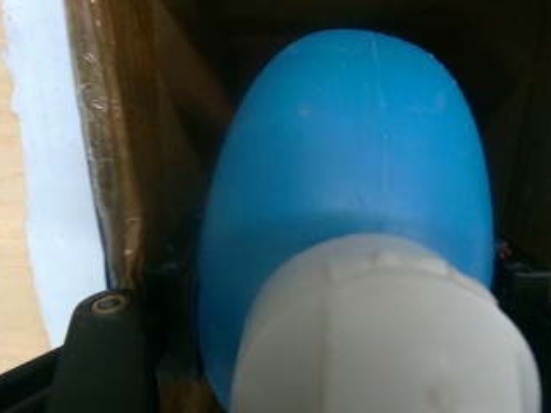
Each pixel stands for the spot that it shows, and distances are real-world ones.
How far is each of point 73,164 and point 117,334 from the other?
195 millimetres

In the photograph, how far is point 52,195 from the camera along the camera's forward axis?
0.230 metres

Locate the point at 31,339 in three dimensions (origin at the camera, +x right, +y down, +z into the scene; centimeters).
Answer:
(-17.6, 9.6, 27.4)

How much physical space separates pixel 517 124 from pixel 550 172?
0.022 metres

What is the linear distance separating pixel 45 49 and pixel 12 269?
0.149 m

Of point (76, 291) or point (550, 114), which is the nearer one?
point (550, 114)

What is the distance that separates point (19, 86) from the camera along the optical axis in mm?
216

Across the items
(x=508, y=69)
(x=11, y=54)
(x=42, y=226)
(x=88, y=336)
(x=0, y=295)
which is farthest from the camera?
(x=0, y=295)

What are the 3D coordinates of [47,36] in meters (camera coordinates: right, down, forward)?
(-0.127, -0.095, 0.211)

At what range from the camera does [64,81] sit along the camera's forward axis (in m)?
0.216

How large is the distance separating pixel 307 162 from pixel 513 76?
0.235 ft

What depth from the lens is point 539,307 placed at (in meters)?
0.070

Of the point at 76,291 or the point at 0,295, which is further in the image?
the point at 0,295

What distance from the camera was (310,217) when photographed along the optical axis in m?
0.064

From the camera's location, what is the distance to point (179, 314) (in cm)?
7.6

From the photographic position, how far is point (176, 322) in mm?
76

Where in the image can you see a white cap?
(384,331)

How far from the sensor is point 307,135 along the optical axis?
65 millimetres
